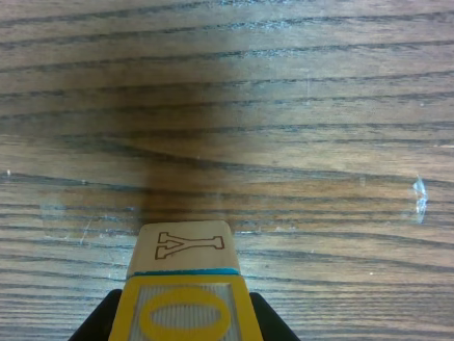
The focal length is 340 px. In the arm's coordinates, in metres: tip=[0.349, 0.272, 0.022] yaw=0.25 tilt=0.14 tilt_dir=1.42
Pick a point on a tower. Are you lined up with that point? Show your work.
Tower: at (188, 246)
Spot straight below the gripper: (192, 261)
Gap right in the image ≈ -0.003 m
Gap up in the image ≈ 0.014 m
Image right, in the arm's axes = (cos(yaw), sin(yaw)) = (cos(0.25), sin(0.25)) = (0.969, 0.247)
Image up, in the arm's axes = (-sin(yaw), cos(yaw)) = (-0.247, 0.969)
Move = gap right × image right + gap up × image up = -0.003 × (0.969, 0.247) + 0.014 × (-0.247, 0.969) = (-0.006, 0.013) m
Goal = tip + move = (0.349, 0.272) + (-0.006, 0.013) = (0.343, 0.285) m
Length of the move = √((-0.006)² + 0.013²) = 0.014 m
Lined up (within 0.02 m)? 0.014 < 0.02, so yes
